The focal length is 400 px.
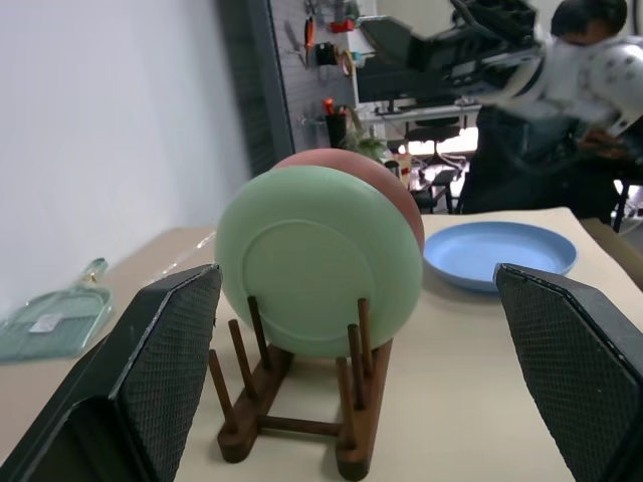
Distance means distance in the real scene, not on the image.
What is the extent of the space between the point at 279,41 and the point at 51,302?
0.787m

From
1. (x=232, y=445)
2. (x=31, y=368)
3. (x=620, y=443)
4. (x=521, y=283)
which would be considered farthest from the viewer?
(x=31, y=368)

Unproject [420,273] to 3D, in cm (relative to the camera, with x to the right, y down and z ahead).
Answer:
(8.1, 2.5, 32.0)

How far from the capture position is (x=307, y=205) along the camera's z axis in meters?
0.297

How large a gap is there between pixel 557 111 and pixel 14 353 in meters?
0.637

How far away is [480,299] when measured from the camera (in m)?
0.459

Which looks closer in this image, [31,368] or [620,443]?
[620,443]

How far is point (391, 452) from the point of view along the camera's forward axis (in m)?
0.289

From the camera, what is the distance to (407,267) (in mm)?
306

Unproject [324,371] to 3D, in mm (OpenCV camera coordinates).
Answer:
(3, 122, 375)

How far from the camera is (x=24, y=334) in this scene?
0.488m

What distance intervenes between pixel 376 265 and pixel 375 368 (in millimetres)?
104

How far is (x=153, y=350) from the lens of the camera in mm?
66

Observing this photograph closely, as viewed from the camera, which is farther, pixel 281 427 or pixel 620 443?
pixel 281 427

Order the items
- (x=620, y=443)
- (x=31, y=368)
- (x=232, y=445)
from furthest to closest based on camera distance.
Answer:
(x=31, y=368)
(x=232, y=445)
(x=620, y=443)

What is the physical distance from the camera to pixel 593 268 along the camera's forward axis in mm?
496

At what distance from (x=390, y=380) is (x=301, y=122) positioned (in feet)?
3.032

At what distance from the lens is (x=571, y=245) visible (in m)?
0.507

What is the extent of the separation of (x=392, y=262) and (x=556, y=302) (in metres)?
0.225

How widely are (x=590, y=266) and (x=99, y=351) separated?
1.908 feet

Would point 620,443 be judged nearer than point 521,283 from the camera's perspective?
Yes

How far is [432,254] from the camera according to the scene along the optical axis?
0.548 meters

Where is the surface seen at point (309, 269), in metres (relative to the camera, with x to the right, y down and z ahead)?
(-0.008, 0.021, 0.315)
